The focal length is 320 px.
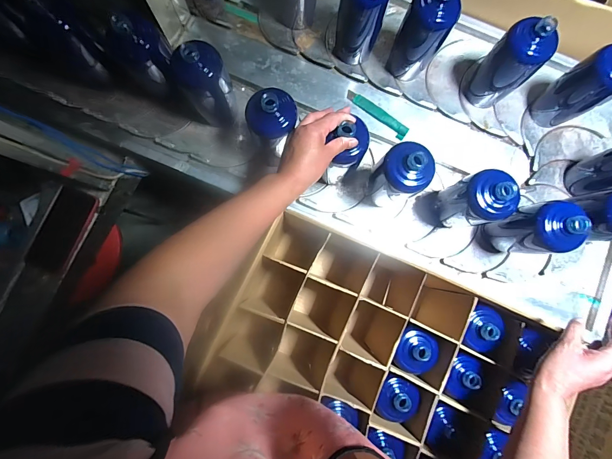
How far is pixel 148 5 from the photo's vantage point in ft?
1.800

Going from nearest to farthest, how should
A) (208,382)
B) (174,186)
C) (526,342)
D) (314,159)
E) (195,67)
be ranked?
1. (314,159)
2. (195,67)
3. (526,342)
4. (208,382)
5. (174,186)

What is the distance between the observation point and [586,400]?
1090mm

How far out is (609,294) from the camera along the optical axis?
621mm

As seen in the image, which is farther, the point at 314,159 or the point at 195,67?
the point at 195,67

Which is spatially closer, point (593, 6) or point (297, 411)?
point (297, 411)

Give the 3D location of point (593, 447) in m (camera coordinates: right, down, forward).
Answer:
(0.889, 0.675, 0.998)

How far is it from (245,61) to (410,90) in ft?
1.117

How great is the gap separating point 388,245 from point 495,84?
368mm

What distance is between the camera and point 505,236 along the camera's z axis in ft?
2.031

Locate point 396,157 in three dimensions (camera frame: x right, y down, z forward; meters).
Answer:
(0.136, -0.109, 0.487)

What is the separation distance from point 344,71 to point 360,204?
280 millimetres

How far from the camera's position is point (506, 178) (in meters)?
0.482

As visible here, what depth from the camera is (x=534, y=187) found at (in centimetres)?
65.0

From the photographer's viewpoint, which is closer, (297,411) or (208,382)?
(297,411)

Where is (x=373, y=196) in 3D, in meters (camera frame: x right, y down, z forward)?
(0.131, -0.065, 0.630)

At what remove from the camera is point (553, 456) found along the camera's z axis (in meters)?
0.381

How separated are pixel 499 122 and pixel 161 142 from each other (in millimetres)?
679

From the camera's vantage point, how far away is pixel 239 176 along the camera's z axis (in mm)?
630

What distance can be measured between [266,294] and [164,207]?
33.68 inches

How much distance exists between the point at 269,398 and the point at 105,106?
640 mm

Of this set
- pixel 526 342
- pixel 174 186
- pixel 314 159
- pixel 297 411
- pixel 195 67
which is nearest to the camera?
pixel 297 411

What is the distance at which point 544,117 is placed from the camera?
0.660m
